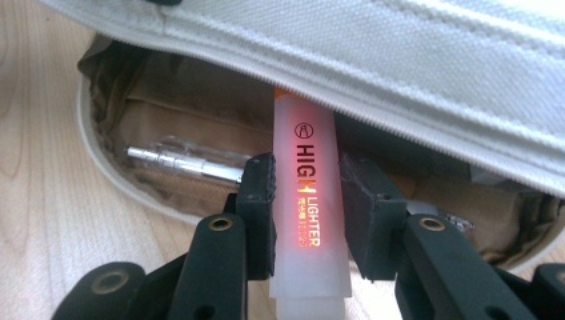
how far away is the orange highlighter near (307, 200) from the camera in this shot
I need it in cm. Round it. Roughly 8 centimeters.
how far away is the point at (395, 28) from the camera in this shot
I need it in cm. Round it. Roughly 7 centimeters.
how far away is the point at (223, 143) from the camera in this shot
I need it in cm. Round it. Roughly 14 centimeters.
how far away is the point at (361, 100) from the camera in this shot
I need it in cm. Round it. Roughly 8 centimeters.
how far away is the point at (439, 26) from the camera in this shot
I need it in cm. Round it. Roughly 7 centimeters.
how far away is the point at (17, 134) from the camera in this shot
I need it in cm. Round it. Roughly 15 centimeters.
